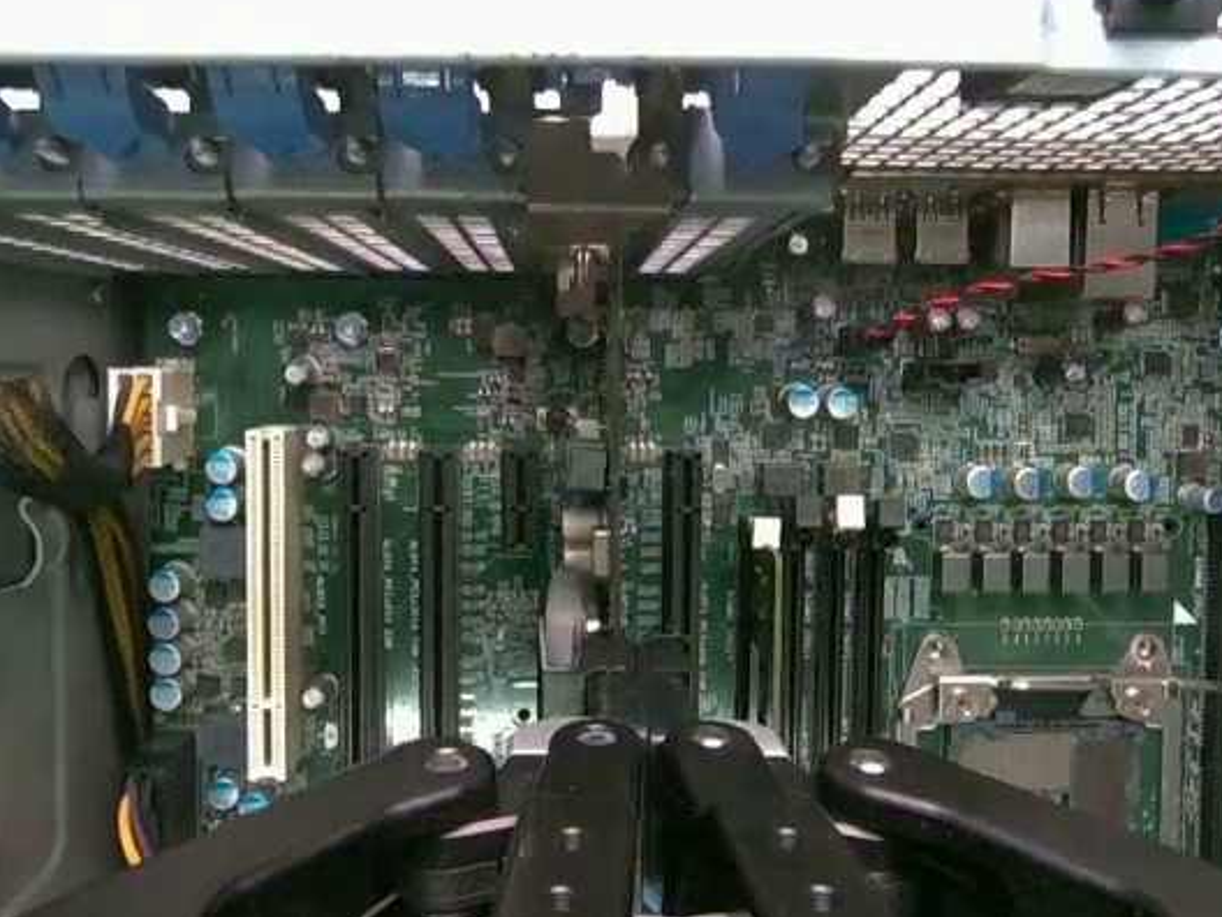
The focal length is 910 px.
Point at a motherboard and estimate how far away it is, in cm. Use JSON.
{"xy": [929, 536], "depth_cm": 23.5}
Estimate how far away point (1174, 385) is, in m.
0.236
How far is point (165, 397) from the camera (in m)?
0.211
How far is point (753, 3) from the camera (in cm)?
8.2
